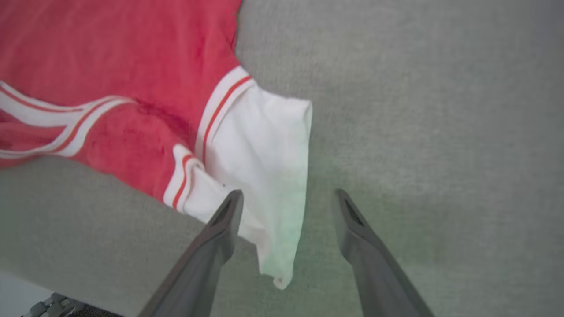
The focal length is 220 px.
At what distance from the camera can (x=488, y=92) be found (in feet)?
0.491

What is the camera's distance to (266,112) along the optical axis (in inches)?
6.01

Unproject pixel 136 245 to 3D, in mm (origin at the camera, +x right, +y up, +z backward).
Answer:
(-118, -72, -176)

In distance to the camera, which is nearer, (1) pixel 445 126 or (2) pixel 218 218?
(2) pixel 218 218

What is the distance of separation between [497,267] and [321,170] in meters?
0.133

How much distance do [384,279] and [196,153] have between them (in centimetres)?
13.7

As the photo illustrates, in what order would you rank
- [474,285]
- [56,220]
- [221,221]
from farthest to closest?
[56,220] > [474,285] > [221,221]

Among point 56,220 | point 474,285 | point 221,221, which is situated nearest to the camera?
point 221,221

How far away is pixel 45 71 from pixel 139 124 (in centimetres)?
15.6

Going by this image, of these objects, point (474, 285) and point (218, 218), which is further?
point (474, 285)

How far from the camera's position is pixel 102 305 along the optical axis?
180 millimetres

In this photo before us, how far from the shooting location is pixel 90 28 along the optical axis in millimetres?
198

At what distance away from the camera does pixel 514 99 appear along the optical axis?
5.78 inches

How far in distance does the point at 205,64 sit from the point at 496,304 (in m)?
0.266

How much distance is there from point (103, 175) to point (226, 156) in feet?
0.409

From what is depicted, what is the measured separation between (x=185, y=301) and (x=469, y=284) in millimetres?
178

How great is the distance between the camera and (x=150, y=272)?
0.173 metres

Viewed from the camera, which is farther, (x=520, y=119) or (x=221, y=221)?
(x=520, y=119)

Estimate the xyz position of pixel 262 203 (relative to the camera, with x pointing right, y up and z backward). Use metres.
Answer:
(-0.011, -0.029, -0.137)

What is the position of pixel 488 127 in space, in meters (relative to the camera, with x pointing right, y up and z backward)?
(0.144, 0.021, -0.146)

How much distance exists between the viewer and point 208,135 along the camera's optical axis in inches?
5.95

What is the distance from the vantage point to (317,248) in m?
0.154

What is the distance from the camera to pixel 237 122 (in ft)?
0.490
